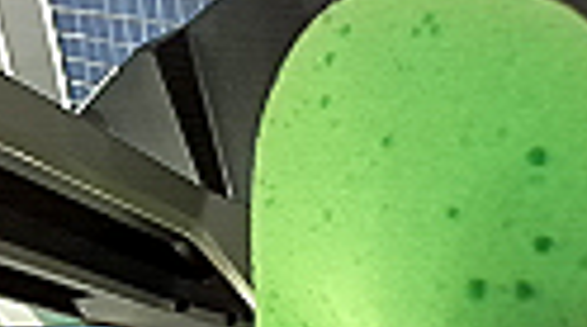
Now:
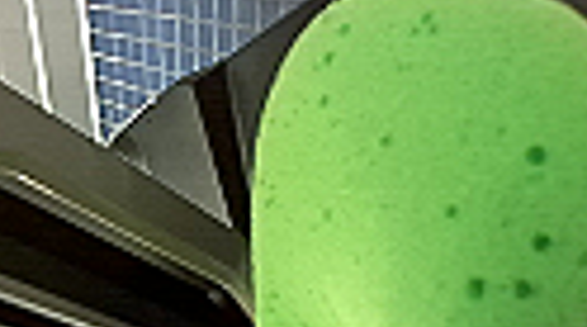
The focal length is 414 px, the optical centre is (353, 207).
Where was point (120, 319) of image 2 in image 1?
[94, 272]
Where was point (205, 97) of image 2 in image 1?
[167, 61]
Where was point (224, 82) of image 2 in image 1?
[186, 45]
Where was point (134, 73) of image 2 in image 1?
[97, 46]
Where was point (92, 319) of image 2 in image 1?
[64, 272]
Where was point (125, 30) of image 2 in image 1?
[83, 1]
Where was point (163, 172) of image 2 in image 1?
[132, 143]
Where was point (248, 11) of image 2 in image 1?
out of view
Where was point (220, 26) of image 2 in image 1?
out of view
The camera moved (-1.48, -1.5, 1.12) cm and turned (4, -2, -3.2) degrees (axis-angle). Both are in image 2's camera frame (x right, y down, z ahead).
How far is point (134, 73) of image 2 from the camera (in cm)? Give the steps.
Same point in image 1: (97, 46)
Lens distortion: small
Without the rotation = (97, 46) rotated by (-4, 2, 3.2) degrees = (131, 68)
Parallax in y = 68 − 73 = -5 px, too small to triangulate
Depth ≈ 90.5 cm
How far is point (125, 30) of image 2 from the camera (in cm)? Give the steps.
Same point in image 1: (83, 1)
Lens distortion: small
Without the rotation = (83, 1) rotated by (-4, 2, 3.2) degrees = (122, 26)
Parallax in y = 26 − 30 = -4 px, too small to triangulate
Depth ≈ 88.0 cm
